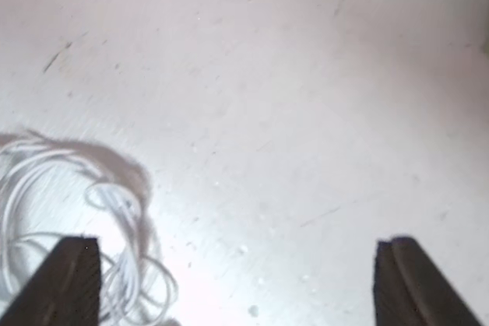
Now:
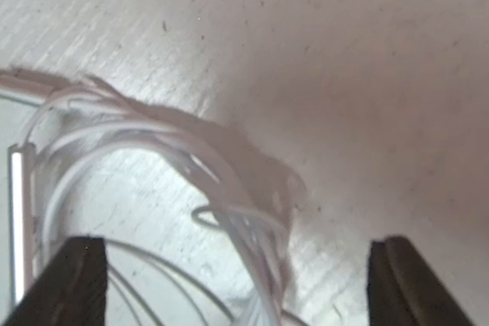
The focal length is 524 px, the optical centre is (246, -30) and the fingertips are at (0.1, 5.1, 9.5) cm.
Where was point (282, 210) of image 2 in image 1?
[141, 192]
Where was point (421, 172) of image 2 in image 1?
[209, 154]
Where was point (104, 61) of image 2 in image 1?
[37, 121]
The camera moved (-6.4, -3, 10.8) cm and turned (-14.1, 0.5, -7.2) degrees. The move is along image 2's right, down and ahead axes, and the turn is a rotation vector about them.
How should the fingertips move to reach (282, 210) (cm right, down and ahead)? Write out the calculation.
Same point in image 1: (141, 192)
Lens distortion: small
Corrected for the turn = (141, 192) rotated by (14.1, -0.5, 7.2) degrees = (126, 38)
Shift in y = 38 - 210 = -172 px
Pixels from centre = 38 - (-30) = 68 px
Depth = (focal length · move down - pixels from centre · move ahead) / shift = (524 · (-3) - 68 · 10.8) / (-172) = (-1572 - 734.4) / (-172) = -2306.4 / (-172) = 13.4 cm
Right of the camera ≈ 0.9 cm
Down from the camera ≈ 5.7 cm
From the fingertips = (right, down, depth) - fingertips = (0.9, 5.7, 13.4) - (0.1, 5.1, 9.5) = (0.8, 0.6, 3.9) cm
Would the fingertips close on that exact spot? no
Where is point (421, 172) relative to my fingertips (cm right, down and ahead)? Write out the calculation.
Same point in image 1: (209, 154)
Lens distortion: small
Corrected for the turn = (209, 154) rotated by (14.1, -0.5, 7.2) degrees = (193, 13)
Shift in x = 193 - 421 = -228 px
Pixels from centre = 193 - 246 = -53 px
Depth = (focal length · move right - pixels from centre · move ahead) / shift = (524 · (-6.4) - (-53) · 10.8) / (-228) = (-3353.6 - (-572.4)) / (-228) = -2781.2 / (-228) = 12.2 cm
Right of the camera ≈ 4.1 cm
Down from the camera ≈ 4.4 cm
From the fingertips = (right, down, depth) - fingertips = (4.1, 4.4, 12.2) - (0.1, 5.1, 9.5) = (4.0, -0.7, 2.7) cm
Would the fingertips close on that exact spot? no
